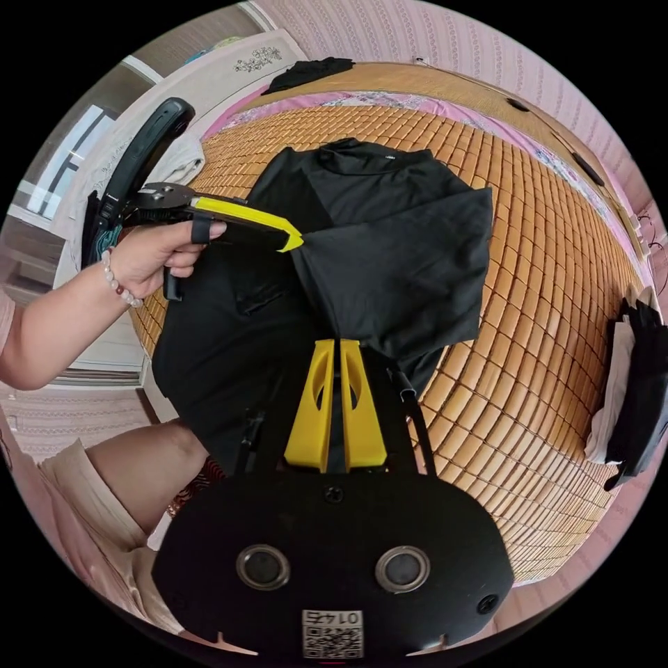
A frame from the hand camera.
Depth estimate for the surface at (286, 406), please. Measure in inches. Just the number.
3.0
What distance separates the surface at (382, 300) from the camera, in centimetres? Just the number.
21.9
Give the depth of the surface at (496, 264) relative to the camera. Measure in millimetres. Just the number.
190
